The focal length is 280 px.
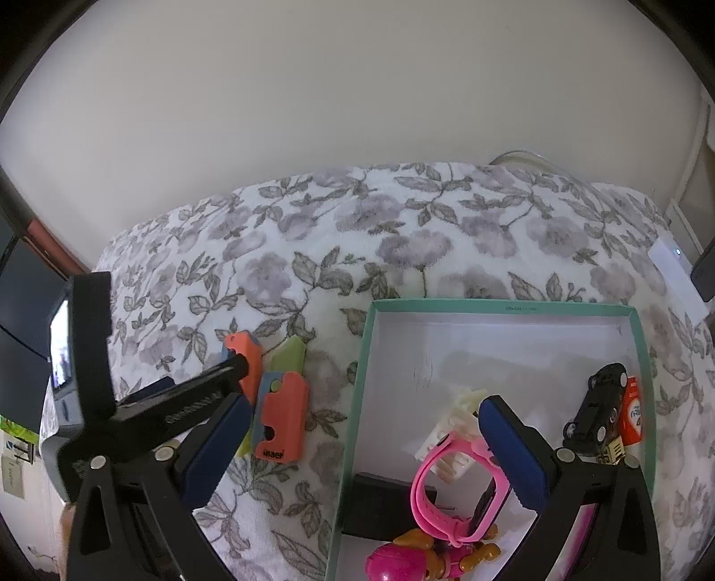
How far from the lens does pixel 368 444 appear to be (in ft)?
0.58

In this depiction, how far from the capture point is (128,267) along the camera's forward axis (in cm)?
40.3

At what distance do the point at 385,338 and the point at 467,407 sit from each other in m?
0.10

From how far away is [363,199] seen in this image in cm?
30.1

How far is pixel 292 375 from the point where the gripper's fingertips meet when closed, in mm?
85

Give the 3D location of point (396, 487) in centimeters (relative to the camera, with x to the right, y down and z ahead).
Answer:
(2.0, 10.0, 13.4)

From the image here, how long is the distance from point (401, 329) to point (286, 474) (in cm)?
14.4

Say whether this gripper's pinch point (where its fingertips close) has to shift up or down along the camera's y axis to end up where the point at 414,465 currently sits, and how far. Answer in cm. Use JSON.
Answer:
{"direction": "down", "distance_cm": 6.5}

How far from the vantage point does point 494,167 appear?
29.2 cm

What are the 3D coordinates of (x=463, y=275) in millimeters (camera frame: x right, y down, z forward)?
(88, -33, 225)

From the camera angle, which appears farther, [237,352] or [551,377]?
[237,352]

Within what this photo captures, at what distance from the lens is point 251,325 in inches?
9.89

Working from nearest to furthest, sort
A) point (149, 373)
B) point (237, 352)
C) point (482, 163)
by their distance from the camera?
1. point (237, 352)
2. point (149, 373)
3. point (482, 163)

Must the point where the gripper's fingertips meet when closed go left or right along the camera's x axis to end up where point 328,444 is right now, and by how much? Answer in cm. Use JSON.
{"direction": "left", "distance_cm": 2.5}

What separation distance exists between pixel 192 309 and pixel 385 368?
23.9 cm

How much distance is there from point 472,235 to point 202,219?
1.336 feet

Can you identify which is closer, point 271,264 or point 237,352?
point 237,352

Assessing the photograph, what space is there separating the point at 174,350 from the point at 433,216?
32.4 centimetres

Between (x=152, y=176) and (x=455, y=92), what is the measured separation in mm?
591

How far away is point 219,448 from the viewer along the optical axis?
0.251 feet

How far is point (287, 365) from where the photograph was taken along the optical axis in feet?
0.68

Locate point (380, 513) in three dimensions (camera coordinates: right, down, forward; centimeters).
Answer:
(1.1, 11.4, 12.7)

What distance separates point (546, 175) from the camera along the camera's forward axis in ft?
0.89

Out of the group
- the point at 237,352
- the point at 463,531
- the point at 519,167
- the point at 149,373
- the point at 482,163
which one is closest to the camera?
the point at 463,531

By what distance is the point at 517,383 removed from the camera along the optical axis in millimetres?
170

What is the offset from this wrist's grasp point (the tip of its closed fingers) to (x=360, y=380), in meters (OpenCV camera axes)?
(-0.002, 0.007, 0.048)

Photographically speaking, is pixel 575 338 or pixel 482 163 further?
pixel 482 163
